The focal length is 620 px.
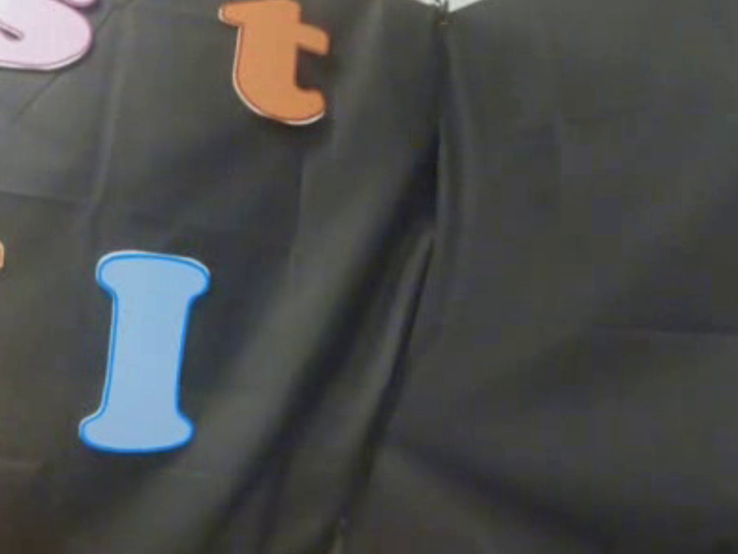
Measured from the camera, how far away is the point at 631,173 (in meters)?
0.767

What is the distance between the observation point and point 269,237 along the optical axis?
90.8 cm

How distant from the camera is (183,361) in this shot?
0.804m

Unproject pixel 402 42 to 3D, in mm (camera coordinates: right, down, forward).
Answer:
(99, -508, 1100)

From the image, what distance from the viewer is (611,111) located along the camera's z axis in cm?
81.1

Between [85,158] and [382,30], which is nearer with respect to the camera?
[85,158]

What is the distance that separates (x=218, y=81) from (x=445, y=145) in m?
0.406

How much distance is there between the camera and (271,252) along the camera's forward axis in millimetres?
906

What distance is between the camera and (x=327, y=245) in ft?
3.044

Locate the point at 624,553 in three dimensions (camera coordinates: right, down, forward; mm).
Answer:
(341, 344, 612)

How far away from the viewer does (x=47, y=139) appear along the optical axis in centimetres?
75.0

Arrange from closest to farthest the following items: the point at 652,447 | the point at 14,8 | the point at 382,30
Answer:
the point at 652,447 → the point at 14,8 → the point at 382,30

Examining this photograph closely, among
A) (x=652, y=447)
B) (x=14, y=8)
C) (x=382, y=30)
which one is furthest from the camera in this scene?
(x=382, y=30)

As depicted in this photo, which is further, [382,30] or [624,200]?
[382,30]

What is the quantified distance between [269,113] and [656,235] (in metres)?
0.618

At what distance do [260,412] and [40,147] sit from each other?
54.0 centimetres

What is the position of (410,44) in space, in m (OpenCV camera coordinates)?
(0.114, -0.506, 1.108)

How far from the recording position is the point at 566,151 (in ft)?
2.807

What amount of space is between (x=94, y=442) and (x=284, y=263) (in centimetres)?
41.0

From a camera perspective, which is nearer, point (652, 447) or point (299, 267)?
point (652, 447)

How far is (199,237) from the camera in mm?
846

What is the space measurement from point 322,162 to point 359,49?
0.286 m

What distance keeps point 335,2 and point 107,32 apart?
463 millimetres
